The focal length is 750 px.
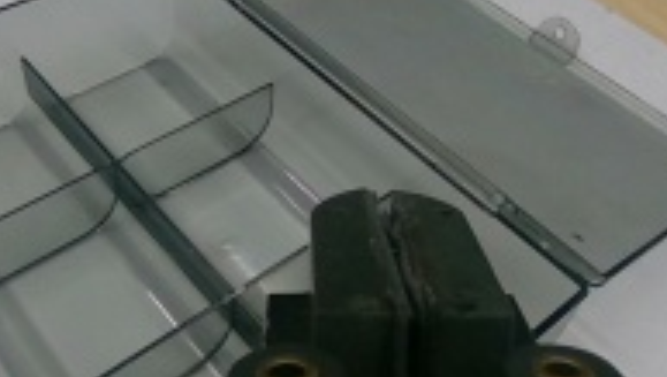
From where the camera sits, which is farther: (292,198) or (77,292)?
(292,198)

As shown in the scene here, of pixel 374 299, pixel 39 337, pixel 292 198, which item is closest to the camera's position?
pixel 374 299

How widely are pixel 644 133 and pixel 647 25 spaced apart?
103 mm

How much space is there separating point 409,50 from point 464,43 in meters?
0.025

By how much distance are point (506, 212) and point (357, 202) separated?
0.094 m

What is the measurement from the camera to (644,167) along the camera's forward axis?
27.2 cm

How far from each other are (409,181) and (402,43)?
0.103 metres

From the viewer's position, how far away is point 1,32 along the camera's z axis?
0.234 metres

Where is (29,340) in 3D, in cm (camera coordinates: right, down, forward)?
(-8.5, 4.2, 20.6)

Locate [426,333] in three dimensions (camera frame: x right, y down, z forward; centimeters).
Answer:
(1.0, 1.5, 7.8)

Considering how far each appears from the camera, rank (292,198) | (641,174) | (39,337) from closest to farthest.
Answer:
(39,337) < (292,198) < (641,174)

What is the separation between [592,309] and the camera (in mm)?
230

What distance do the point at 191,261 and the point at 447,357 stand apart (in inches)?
5.55

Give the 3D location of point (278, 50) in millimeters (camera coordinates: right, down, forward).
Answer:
(-18, -44, 244)

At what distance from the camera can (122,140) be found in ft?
0.849

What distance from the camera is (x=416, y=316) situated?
8.1cm

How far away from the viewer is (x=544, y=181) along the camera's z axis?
0.262 metres

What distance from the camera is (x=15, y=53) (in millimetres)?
243

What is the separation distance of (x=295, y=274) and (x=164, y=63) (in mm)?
122

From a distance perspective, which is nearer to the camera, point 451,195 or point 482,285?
point 482,285

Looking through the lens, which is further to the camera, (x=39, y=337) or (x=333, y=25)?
(x=333, y=25)

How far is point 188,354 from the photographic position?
0.194 meters

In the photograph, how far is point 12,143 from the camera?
253 mm
